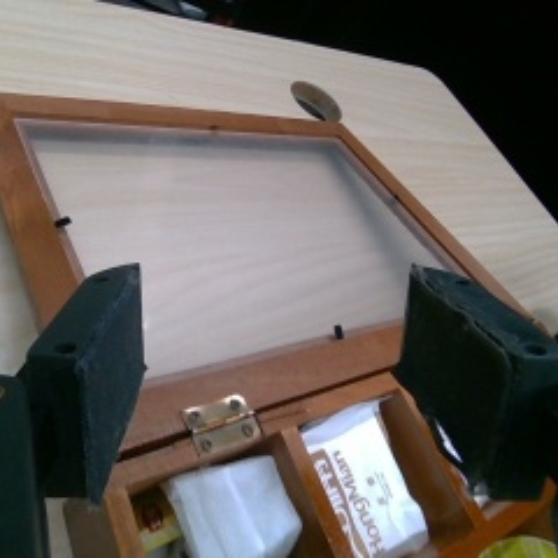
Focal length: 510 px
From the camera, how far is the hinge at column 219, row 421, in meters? About 0.162 meters from the camera.
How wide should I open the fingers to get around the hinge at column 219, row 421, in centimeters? 1.5 centimeters
